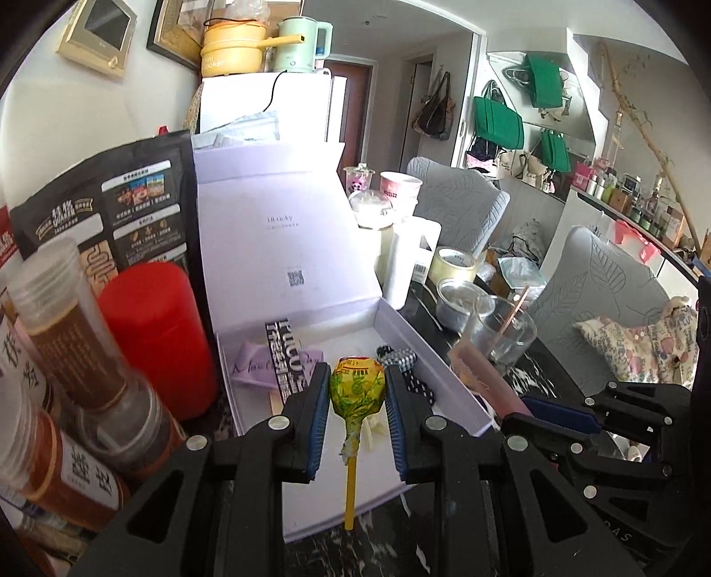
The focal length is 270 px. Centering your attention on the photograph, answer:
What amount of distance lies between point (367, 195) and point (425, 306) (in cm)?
21.3

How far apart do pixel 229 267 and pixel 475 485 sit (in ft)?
1.065

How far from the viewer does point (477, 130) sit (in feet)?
4.875

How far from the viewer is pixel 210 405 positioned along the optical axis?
0.266m

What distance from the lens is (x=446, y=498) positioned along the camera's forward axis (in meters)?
0.049

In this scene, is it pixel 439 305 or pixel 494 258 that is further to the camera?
pixel 494 258

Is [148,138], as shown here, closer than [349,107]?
Yes

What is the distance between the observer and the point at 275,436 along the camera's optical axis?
0.071m

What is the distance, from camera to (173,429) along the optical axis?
0.172 m

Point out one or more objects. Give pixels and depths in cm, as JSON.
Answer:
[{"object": "lollipop", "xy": [356, 385], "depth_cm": 10.3}]

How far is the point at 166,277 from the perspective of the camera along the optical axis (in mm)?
201

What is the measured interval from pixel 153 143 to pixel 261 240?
0.191 m

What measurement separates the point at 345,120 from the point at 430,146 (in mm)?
1826

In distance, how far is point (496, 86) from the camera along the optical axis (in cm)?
134.5

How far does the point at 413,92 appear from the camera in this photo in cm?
236.1

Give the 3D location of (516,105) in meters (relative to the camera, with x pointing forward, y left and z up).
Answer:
(1.480, -1.309, 1.576)

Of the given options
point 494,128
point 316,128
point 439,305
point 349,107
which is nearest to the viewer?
point 439,305

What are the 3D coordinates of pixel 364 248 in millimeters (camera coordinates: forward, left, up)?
(385, -15, 74)
